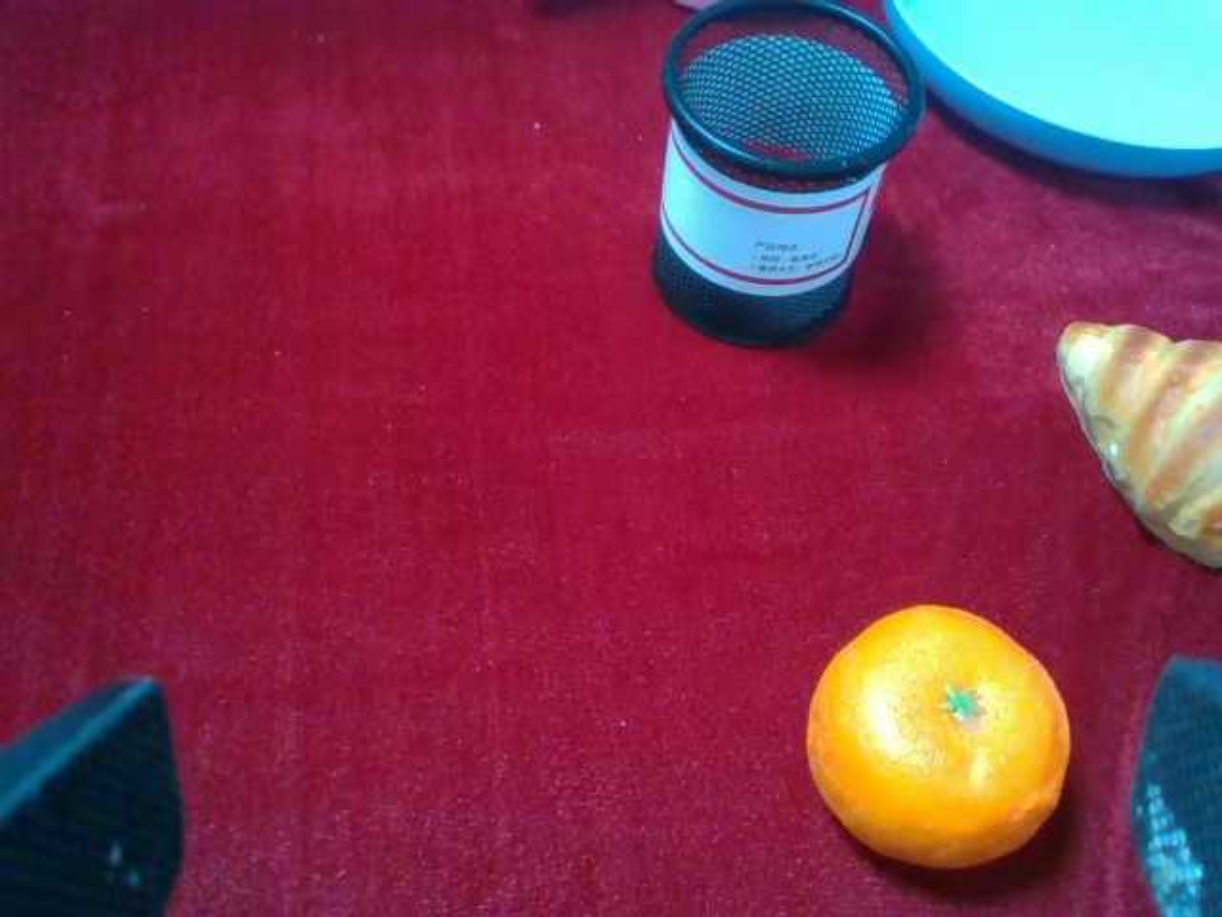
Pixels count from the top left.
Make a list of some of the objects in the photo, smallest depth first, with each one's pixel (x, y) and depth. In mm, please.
1. orange tangerine: [934, 736]; 316 mm
2. croissant: [1148, 404]; 406 mm
3. black mesh pen holder: [789, 117]; 434 mm
4. blue plate: [1110, 86]; 538 mm

